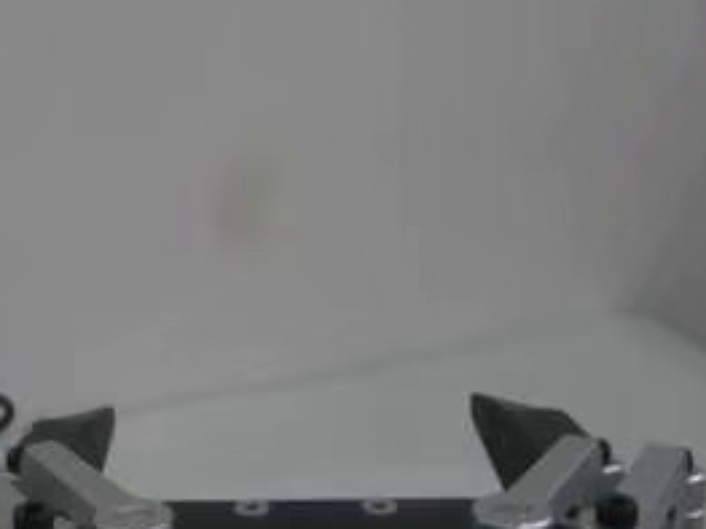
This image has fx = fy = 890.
Operator: Tell me how far into the scene the surface at (x=691, y=404) sits, measured from the camera. Report lengths in cm.
Robot: 54.4
Operator: What is the true 3D distance from the surface at (x=296, y=165) to the surface at (x=79, y=20)? Report lengths in cm.
Robot: 18.1
Operator: Say the depth of the surface at (x=296, y=165). Report lengths in cm.
Robot: 62.8
Operator: Depth check: is the surface at (x=79, y=20) in front of the surface at (x=140, y=516) from the camera's point of view?
Robot: nope
Operator: Can you tell how far the surface at (x=320, y=482) is from the camera? Report lengths in cm.
Robot: 51.2
Operator: How far apart are the surface at (x=320, y=482) and the surface at (x=140, y=516) in real space, point to point? Report lengths in cm.
Robot: 37.2
Operator: Depth reading at the surface at (x=17, y=318)? Report lengths in cm.
Robot: 61.9
